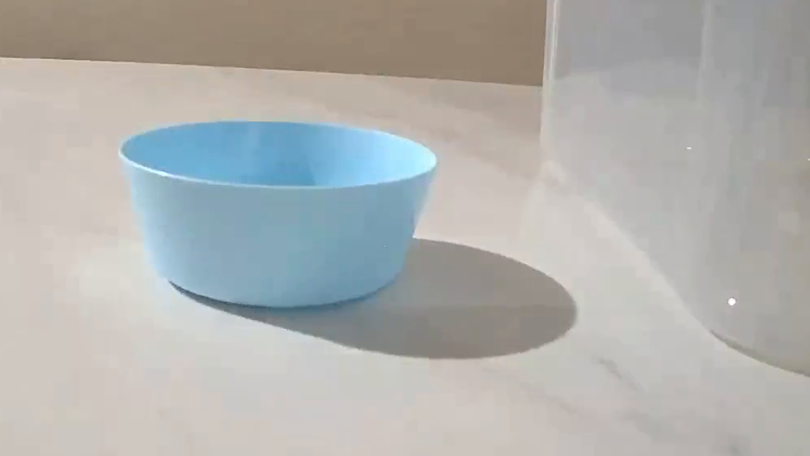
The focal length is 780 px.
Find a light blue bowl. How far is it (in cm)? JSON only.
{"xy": [258, 215], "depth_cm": 24.6}
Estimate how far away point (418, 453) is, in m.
0.195
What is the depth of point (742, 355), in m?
0.257
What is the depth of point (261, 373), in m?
0.230
